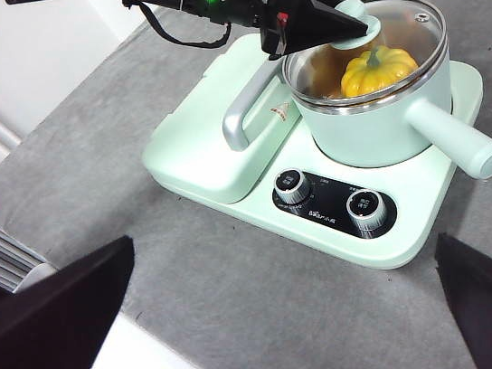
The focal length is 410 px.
Vertical misalignment, gripper frame, to the lid at (x=412, y=24): how much and which way (mm)? Digits only. Positive means down.

-43

Determine if the end effector, advanced 760 mm along its pointing direction, would still be short of the lid at (x=412, y=24). Return a boolean.

False

To line the hand up with the yellow pumpkin, how far left or right, and how far up or down (mm)? Digits only. Positive means right and down.

(100, -2)

What lateral offset do the fingertips have to make up to be aligned with the lid at (x=412, y=24) (mm)? Digits only. Use signs: + is right.

124

How far forward until the jaws are level with the yellow pumpkin (mm)? Digits only.

315

